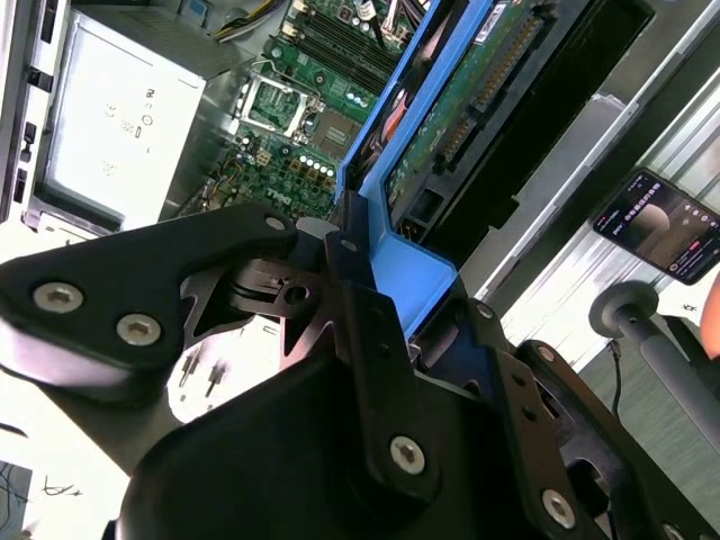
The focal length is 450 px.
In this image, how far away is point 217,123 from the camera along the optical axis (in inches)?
14.40

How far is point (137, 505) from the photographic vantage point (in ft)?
0.166

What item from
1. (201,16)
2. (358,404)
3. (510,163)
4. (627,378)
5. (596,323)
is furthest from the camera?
(627,378)

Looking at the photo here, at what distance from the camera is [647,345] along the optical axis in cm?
48.9

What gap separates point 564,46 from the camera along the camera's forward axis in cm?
10.8

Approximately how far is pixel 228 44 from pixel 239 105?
54 millimetres

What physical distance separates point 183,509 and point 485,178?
0.107 m

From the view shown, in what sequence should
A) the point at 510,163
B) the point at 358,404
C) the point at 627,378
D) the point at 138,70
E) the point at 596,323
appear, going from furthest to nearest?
the point at 627,378, the point at 596,323, the point at 138,70, the point at 510,163, the point at 358,404

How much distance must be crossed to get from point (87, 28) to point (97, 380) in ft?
0.903

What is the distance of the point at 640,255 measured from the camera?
49.5 cm

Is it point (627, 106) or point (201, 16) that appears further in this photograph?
point (201, 16)

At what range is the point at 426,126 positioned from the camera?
14.4 cm

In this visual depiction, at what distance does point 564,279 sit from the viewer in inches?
20.64

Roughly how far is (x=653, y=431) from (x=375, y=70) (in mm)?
2124

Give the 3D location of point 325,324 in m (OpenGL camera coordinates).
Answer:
(-0.007, -0.012, -0.095)

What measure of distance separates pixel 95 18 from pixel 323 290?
25.7 cm

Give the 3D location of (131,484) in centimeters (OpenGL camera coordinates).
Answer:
(-2.8, -2.6, -5.3)

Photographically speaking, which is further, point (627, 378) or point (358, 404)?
point (627, 378)

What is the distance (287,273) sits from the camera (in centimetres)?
10.7

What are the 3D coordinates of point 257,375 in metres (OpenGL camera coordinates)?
(-0.138, -0.146, -0.602)

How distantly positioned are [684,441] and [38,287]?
2.472m

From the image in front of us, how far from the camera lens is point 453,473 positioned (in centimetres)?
7.3

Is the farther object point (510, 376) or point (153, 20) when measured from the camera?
point (153, 20)
